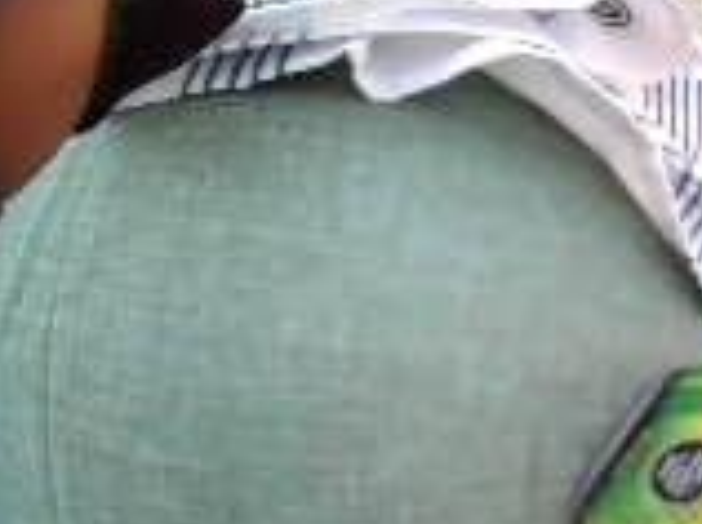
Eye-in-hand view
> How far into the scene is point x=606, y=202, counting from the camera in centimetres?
14.3 centimetres, roughly.
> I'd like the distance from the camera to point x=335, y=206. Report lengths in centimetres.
13.8 centimetres, roughly.
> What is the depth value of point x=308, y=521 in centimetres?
It's about 10.6 centimetres away.
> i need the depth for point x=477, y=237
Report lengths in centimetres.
13.7 centimetres.
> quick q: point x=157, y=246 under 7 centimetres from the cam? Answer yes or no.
No
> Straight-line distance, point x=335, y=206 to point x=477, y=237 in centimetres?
About 5.6 centimetres.
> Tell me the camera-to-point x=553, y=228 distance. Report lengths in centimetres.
About 13.9 centimetres from the camera.
